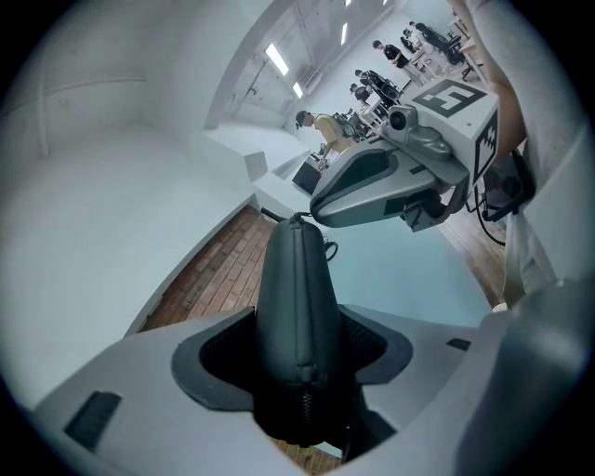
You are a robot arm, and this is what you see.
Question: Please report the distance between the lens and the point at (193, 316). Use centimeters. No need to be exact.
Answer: 54

